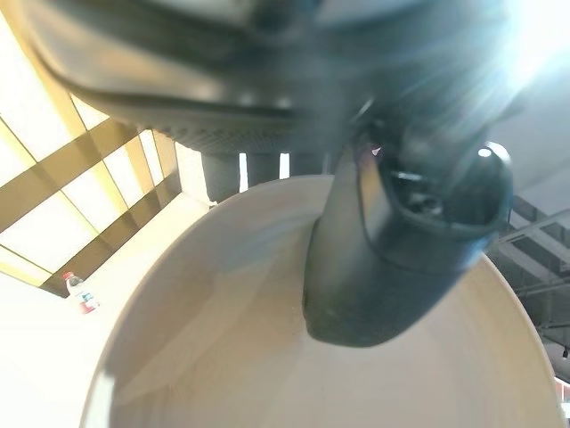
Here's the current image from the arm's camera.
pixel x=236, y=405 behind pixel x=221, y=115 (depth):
34 millimetres
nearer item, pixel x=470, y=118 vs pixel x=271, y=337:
pixel x=470, y=118
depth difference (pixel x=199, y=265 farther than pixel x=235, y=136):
22 millimetres
